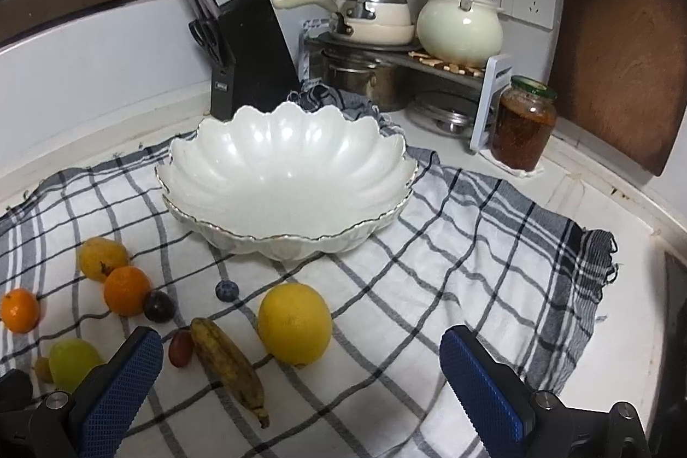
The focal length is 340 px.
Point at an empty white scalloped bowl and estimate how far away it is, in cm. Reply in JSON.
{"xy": [213, 204], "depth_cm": 38.5}
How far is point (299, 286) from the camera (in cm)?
24.6
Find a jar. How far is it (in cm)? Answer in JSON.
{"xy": [522, 124], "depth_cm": 42.0}
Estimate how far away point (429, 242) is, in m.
0.345
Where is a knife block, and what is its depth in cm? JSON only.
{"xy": [248, 56], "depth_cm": 51.1}
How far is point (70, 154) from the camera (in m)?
0.491
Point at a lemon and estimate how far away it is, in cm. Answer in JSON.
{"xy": [294, 322], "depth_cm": 22.5}
